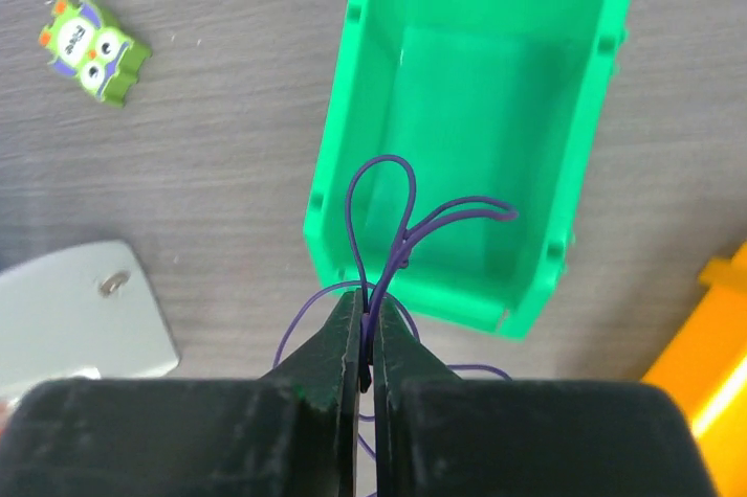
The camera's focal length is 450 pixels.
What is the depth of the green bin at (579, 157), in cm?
20.3
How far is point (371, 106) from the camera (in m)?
0.245
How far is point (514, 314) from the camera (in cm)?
23.1
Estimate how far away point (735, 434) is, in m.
0.260
